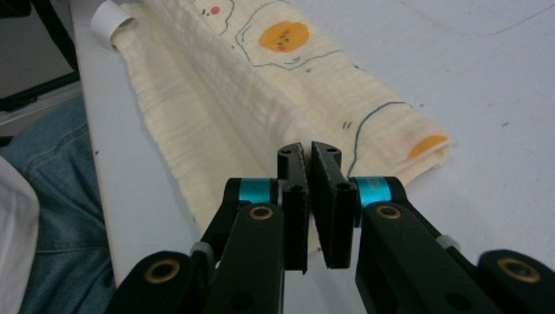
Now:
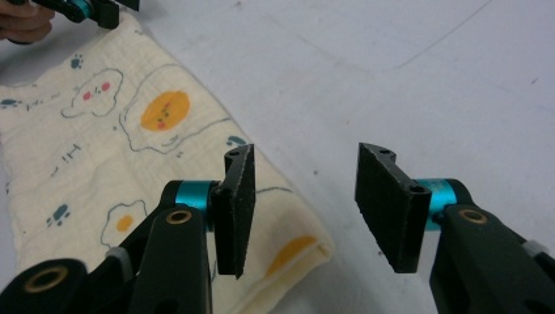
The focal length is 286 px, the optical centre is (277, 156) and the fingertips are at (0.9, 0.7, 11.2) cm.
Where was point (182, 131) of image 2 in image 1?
[305, 54]
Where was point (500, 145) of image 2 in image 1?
out of view
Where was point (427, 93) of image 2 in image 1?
[520, 57]
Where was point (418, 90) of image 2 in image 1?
[511, 54]
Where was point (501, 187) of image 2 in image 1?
out of view
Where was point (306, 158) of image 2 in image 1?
[413, 94]
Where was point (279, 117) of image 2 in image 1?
[385, 60]
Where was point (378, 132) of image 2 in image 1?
[476, 82]
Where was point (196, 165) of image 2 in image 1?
[327, 80]
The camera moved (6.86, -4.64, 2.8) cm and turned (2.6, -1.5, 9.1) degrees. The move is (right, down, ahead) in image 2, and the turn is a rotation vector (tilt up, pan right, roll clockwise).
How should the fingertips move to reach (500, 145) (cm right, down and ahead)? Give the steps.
Match in image 1: out of view, so can't triangulate
Depth by eye ≈ 12.9 cm
Right of the camera = (x - centre x) × depth / focal length = (500 - 277) × 12.9 / 286 = 10.1 cm
Down from the camera = (y - centre y) × depth / focal length = (145 - 156) × 12.9 / 286 = -0.5 cm
From the fingertips = (right, down, depth) - fingertips = (10.1, -0.5, 12.9) - (0.9, 0.7, 11.2) = (9.2, -1.2, 1.7) cm
Would the fingertips close on that exact spot? no
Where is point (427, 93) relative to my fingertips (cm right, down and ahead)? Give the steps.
Match in image 1: (520, 57)
Lens distortion: small
With the camera's turn undone = (520, 57) rotated by (-2.6, 1.5, -9.1) degrees = (511, 32)
Shift in x = 511 - 427 = 84 px
Pixels from centre = 511 - 277 = 234 px
Depth = (focal length × move right - pixels from centre × move ahead) / shift = (286 × 6.86 - 234 × 2.8) / 84 = (1961.96 - 655.2) / 84 = 1306.76 / 84 = 15.6 cm
Right of the camera = (x - centre x) × depth / focal length = (427 - 277) × 15.6 / 286 = 8.2 cm
Down from the camera = (y - centre y) × depth / focal length = (93 - 156) × 15.6 / 286 = -3.4 cm
From the fingertips = (right, down, depth) - fingertips = (8.2, -3.4, 15.6) - (0.9, 0.7, 11.2) = (7.3, -4.1, 4.4) cm
Would the fingertips close on that exact spot? no
